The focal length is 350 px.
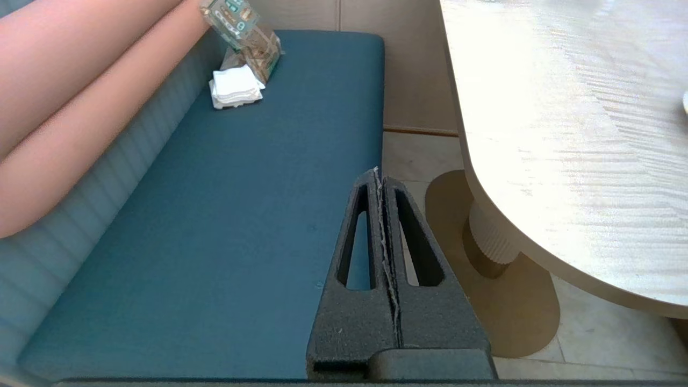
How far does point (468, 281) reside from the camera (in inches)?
42.97

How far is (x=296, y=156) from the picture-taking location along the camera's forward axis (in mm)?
833

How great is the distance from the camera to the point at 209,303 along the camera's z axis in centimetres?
57.7

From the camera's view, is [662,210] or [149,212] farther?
[149,212]

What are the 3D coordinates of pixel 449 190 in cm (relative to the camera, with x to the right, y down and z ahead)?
(39.8, -2.4, 134.9)

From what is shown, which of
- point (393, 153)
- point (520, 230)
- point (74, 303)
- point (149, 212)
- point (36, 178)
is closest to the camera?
point (520, 230)

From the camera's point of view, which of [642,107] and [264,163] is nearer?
[642,107]

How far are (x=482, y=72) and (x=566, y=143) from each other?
171mm

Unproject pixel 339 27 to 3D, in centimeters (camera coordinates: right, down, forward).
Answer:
(-2.6, -67.7, 138.9)

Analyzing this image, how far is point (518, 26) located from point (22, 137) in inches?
31.96

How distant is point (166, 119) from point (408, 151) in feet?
3.402

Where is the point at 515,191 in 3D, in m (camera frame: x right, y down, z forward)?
(0.169, -0.005, 0.346)

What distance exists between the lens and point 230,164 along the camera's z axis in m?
0.812

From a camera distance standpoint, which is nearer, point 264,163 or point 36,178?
point 36,178

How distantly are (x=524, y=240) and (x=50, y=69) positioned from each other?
66.9 cm

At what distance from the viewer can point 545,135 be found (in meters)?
0.409

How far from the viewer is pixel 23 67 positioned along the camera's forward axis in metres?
0.474

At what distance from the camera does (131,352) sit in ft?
1.712

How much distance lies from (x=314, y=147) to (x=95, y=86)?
44.9 centimetres

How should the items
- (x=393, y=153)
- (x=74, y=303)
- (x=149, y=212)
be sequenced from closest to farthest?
(x=74, y=303) → (x=149, y=212) → (x=393, y=153)

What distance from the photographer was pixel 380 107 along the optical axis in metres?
1.019

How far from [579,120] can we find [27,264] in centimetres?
81.1

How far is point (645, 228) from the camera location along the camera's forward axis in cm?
32.0
